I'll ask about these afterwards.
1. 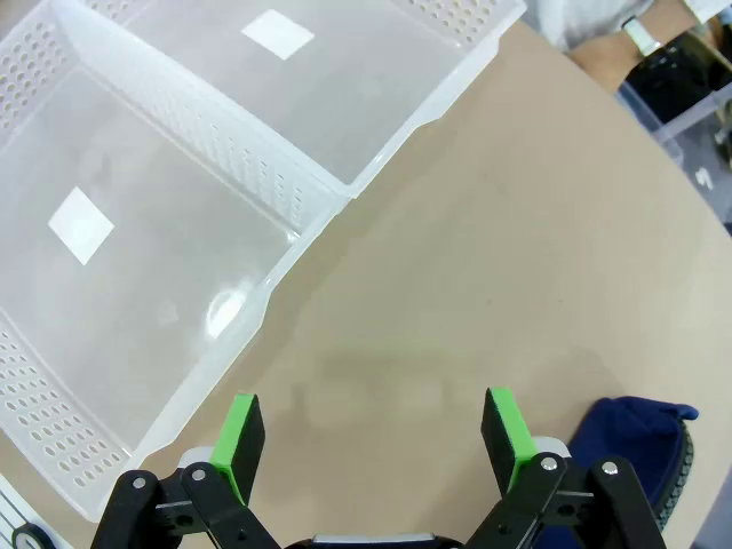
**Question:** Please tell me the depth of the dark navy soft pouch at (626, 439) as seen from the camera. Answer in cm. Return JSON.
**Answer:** {"value_cm": 24.1}

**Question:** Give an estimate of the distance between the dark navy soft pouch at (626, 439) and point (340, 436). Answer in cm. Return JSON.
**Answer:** {"value_cm": 20.1}

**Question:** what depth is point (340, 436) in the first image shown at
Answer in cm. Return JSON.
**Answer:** {"value_cm": 25.2}

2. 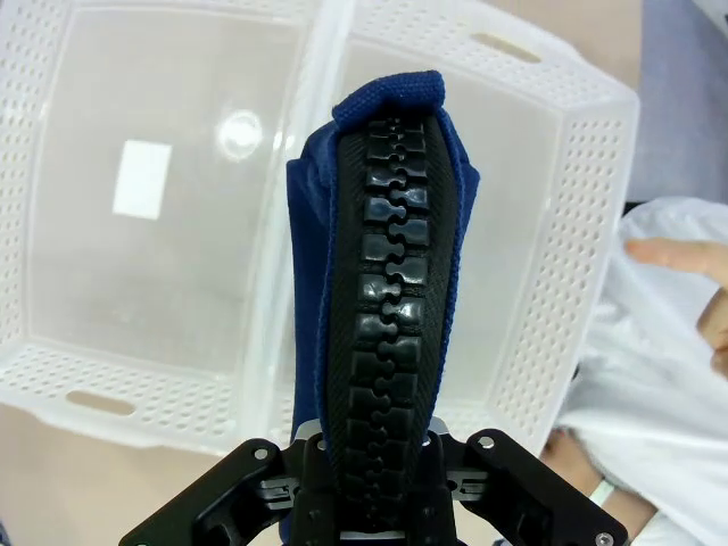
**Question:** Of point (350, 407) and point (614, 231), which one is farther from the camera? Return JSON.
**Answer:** {"value": "point (614, 231)"}

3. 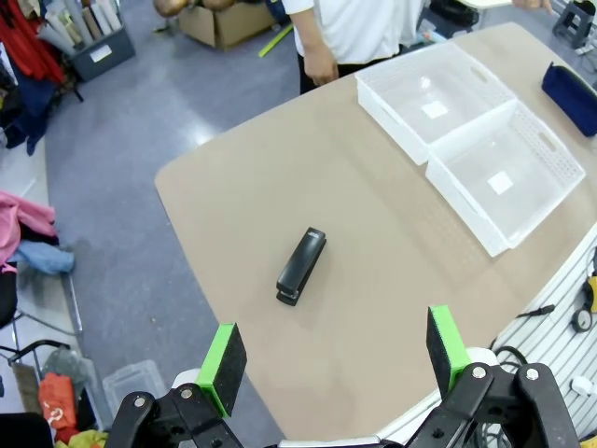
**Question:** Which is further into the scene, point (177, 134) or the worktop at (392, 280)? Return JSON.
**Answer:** {"value": "point (177, 134)"}

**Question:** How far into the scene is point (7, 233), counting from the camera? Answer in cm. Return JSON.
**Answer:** {"value_cm": 108.6}

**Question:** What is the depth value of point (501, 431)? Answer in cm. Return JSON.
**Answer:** {"value_cm": 48.5}

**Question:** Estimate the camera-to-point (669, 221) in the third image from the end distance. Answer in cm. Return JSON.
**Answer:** {"value_cm": 32.3}

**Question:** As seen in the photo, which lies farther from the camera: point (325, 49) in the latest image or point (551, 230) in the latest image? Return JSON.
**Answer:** {"value": "point (325, 49) in the latest image"}

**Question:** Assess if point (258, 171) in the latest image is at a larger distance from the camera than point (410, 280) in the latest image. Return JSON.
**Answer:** {"value": true}

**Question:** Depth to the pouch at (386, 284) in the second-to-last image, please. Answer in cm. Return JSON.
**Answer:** {"value_cm": 7.5}

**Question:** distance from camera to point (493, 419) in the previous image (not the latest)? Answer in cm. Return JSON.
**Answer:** {"value_cm": 32.8}

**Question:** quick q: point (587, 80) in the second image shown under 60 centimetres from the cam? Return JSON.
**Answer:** {"value": true}

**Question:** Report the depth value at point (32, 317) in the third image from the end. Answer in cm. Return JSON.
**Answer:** {"value_cm": 22.7}

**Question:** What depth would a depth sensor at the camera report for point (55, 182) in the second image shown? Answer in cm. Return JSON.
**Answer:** {"value_cm": 23.4}

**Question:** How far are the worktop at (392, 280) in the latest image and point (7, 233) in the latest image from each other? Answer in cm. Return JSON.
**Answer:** {"value_cm": 153.9}

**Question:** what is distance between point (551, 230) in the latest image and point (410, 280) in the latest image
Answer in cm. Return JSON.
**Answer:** {"value_cm": 32.1}

